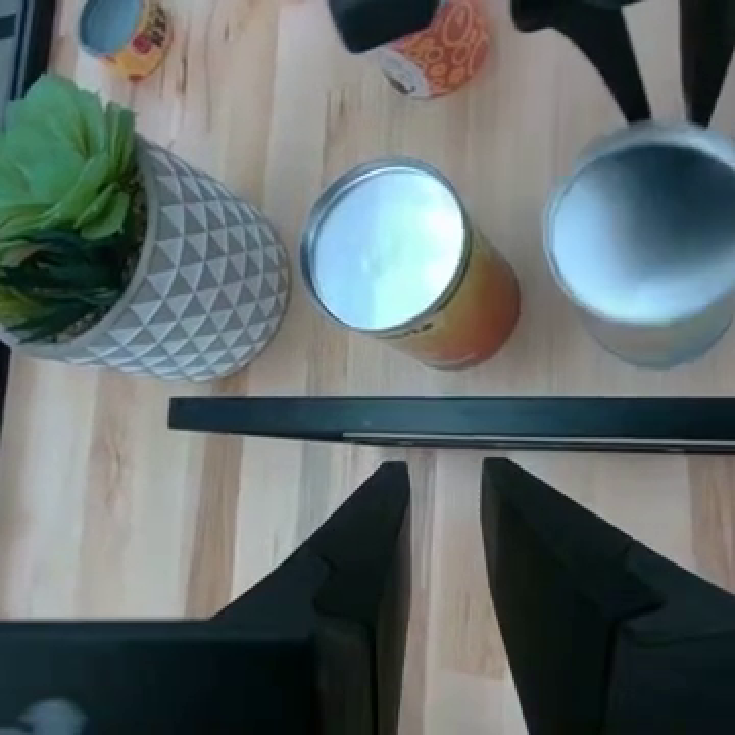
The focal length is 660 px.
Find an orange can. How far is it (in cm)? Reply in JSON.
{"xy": [401, 268], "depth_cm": 24.6}
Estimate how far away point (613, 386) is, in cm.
34.1
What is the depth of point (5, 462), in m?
0.512
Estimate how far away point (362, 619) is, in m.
0.058
